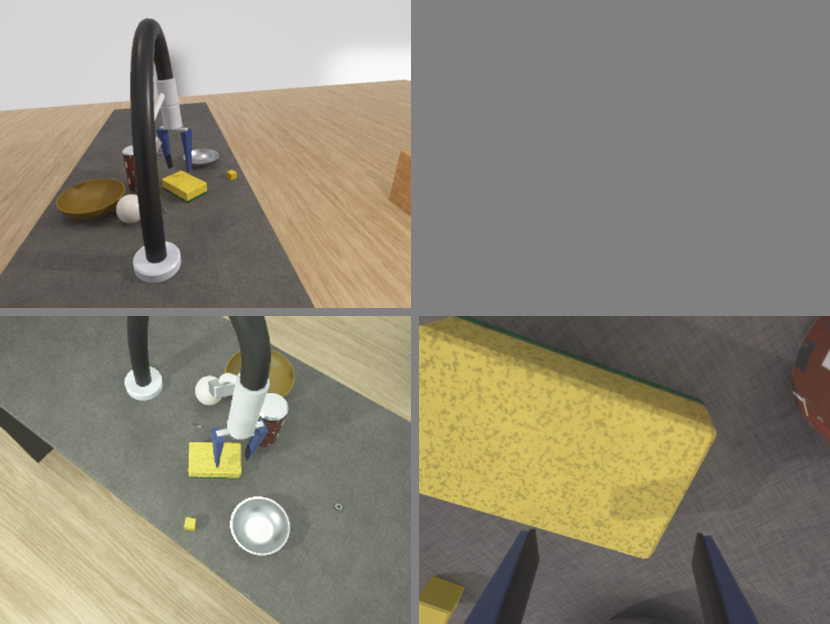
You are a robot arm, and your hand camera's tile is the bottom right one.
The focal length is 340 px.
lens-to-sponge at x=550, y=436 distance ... 13.2 centimeters
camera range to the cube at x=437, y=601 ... 21.2 centimeters
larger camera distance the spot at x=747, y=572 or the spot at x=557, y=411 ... The spot at x=747, y=572
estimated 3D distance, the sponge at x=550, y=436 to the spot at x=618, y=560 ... 10.6 centimeters
